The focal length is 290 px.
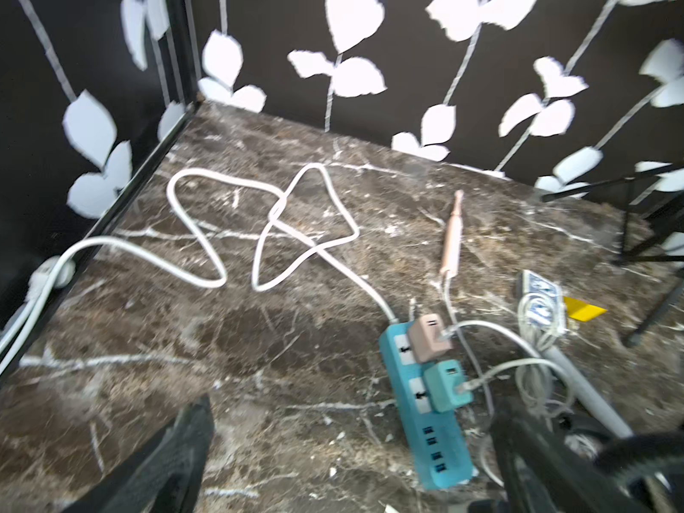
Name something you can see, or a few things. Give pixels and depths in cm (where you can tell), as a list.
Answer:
- pink adapter [430,337]: 31.6 cm
- white power cord [210,249]
- teal power strip [432,443]: 30.2 cm
- teal adapter [450,386]: 29.1 cm

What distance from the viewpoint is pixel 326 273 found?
16.64 inches

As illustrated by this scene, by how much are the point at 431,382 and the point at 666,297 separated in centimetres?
44.1

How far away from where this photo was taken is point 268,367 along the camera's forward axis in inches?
13.16

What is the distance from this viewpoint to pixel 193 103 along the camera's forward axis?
61.0 cm

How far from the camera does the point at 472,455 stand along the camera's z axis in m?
0.330

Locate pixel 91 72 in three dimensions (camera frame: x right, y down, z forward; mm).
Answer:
(-324, -223, 370)

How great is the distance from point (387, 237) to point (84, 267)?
1.368ft

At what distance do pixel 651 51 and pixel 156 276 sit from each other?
0.895 metres

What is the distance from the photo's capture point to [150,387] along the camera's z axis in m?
0.298

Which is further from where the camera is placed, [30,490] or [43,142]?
[43,142]

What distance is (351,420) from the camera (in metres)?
0.323

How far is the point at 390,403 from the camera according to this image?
342 mm

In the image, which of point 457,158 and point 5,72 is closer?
point 5,72

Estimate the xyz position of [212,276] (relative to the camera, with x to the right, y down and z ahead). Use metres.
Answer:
(-0.169, 0.024, 0.380)

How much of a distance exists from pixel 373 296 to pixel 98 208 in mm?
424

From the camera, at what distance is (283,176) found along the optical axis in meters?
0.518

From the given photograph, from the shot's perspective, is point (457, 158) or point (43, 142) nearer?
point (43, 142)
